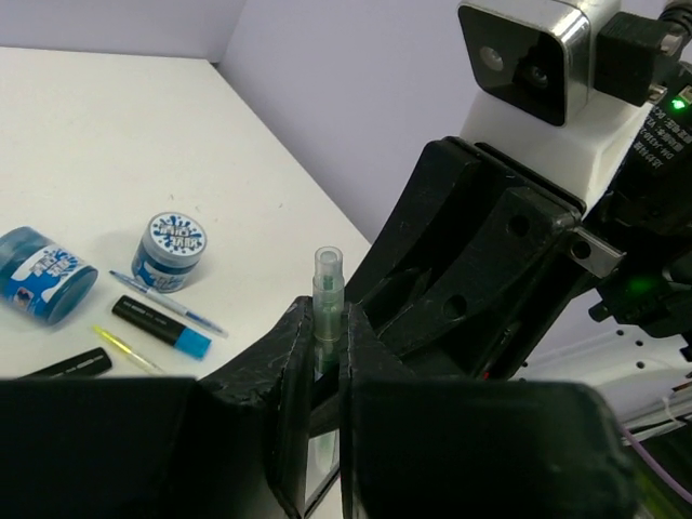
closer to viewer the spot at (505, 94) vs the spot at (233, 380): the spot at (233, 380)
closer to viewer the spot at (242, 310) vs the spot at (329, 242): the spot at (242, 310)
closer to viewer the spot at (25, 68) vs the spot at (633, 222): the spot at (633, 222)
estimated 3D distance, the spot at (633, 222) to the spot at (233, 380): 19 cm
